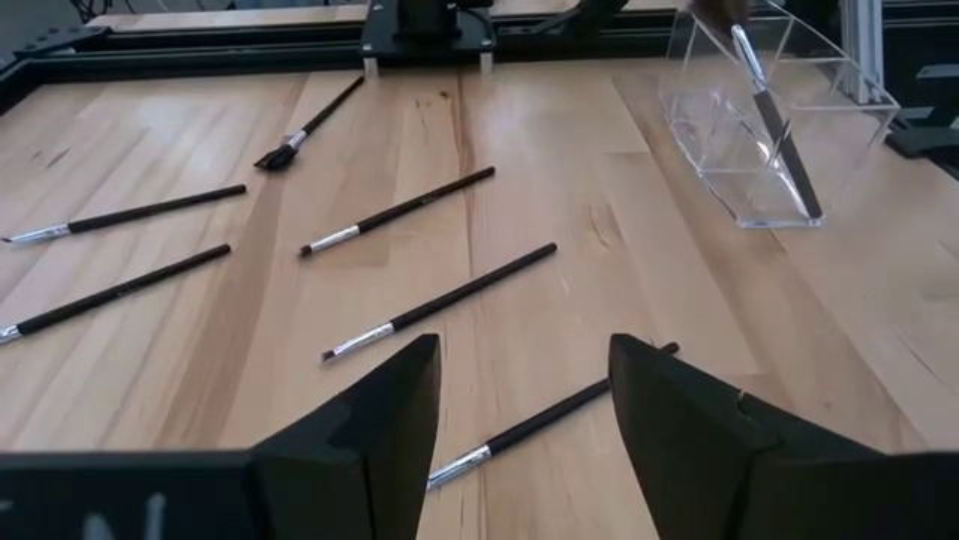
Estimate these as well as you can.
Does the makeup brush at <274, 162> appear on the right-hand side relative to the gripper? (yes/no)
No

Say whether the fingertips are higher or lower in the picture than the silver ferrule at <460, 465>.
The fingertips are higher in the picture.

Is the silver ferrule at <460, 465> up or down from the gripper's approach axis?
You'd move down.

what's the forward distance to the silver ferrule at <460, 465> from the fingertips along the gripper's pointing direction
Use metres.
Roughly 0.059 m ahead of the tips.

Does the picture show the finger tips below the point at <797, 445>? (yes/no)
No.

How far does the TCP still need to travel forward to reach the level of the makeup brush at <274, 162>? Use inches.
9.8 in more.

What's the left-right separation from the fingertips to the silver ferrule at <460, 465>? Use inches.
Something like 0.8 in to the left.

